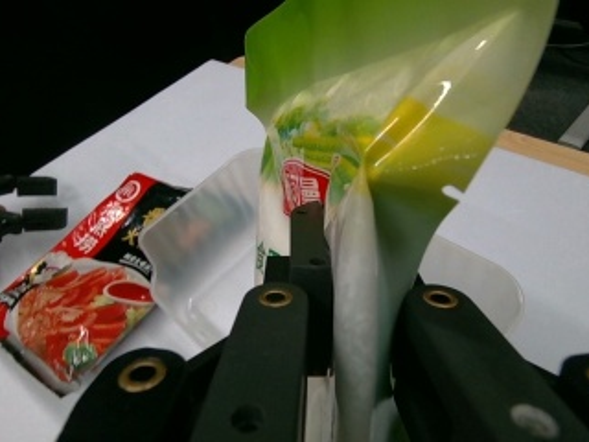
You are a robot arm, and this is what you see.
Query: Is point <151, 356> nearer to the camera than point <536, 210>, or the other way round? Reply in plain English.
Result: Point <151, 356>.
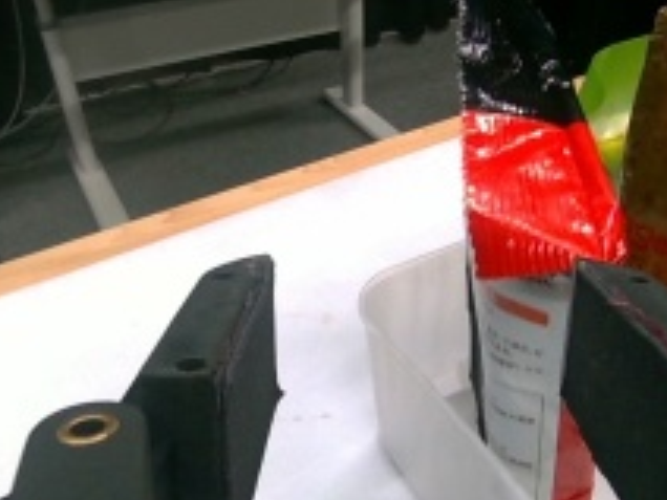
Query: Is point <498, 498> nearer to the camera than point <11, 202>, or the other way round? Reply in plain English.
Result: Point <498, 498>.
